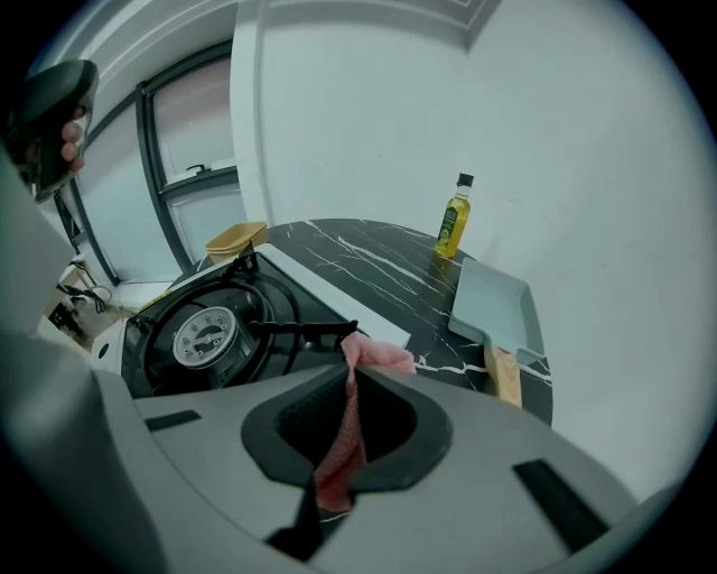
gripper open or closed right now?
It looks mostly closed, with pink cloth caught between the jaws.

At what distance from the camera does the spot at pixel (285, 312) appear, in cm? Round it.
approximately 15 centimeters

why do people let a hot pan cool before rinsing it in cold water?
Sudden cooling can warp or crack the pan.

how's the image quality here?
It's reasonably clear and evenly lit, with strong fisheye distortion and dark corners.

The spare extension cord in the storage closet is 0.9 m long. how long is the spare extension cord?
0.9 m

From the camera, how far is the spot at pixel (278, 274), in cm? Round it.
approximately 20 centimeters

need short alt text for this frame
Wrist view of a stove and dark marbled counter

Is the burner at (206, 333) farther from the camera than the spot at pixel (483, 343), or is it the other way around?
the spot at pixel (483, 343)

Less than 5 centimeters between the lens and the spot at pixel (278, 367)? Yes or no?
no

